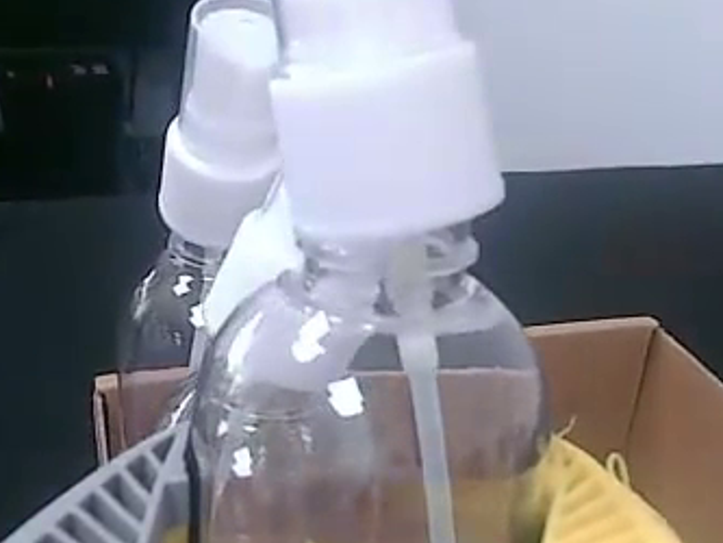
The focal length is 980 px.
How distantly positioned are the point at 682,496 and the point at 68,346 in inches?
7.54

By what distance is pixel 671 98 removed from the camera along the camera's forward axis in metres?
1.062

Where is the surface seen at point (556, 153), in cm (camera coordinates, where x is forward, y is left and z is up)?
(126.3, -24.8, 15.1)

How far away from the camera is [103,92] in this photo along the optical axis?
5.179 ft

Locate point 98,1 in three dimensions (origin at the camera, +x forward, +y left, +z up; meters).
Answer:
(1.542, 0.414, 0.426)

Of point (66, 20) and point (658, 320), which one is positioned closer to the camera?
point (658, 320)

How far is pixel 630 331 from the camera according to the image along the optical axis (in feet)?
0.889

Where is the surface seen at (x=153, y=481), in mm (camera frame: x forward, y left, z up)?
(113, 24, -24)

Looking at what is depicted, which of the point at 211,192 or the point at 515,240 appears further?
the point at 515,240

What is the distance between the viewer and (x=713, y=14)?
3.241 feet

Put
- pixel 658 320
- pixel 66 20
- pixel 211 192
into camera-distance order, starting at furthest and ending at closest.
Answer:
pixel 66 20 > pixel 658 320 > pixel 211 192

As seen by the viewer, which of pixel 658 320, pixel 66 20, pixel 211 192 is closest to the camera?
pixel 211 192

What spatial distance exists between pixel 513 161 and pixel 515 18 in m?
0.192

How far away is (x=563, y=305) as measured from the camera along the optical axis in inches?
14.51

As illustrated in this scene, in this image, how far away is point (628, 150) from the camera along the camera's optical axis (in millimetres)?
1139

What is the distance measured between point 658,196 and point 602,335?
0.714 ft

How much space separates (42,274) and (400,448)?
0.913ft

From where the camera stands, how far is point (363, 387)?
0.329ft

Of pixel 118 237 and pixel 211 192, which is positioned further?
pixel 118 237

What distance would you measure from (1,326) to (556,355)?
18.0 cm

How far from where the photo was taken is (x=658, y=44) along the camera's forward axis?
106.4 cm

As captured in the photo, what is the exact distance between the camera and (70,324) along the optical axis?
0.326 meters

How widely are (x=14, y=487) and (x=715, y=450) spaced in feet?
0.613
